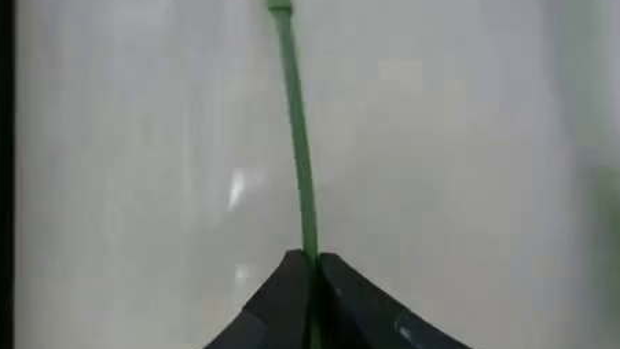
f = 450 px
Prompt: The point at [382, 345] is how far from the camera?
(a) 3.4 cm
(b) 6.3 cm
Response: (b)

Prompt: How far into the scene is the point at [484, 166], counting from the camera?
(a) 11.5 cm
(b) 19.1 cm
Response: (b)

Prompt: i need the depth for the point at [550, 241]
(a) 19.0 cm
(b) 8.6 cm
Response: (a)

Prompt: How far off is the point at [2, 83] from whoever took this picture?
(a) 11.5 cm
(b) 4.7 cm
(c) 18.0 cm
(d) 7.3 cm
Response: (c)

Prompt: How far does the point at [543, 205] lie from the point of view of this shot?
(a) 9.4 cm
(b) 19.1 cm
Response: (b)

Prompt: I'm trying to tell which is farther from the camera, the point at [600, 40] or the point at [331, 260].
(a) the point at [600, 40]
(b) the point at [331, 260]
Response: (a)

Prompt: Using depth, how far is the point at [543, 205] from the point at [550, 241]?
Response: 1.5 cm.

